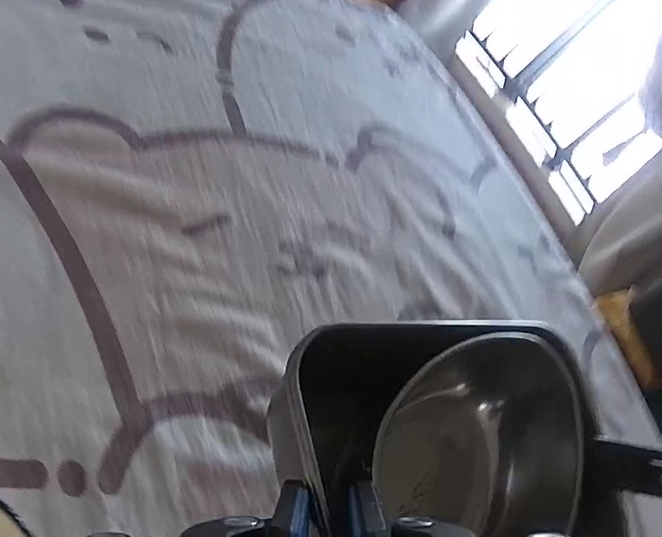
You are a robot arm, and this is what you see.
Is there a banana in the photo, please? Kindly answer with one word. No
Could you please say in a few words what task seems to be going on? Handling a pan and a container
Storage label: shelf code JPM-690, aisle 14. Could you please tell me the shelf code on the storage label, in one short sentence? The shelf code is JPM-690.
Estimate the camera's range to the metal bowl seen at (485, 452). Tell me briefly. It's roughly 8.3 in from the lens.
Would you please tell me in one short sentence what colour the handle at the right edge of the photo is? The handle is black.
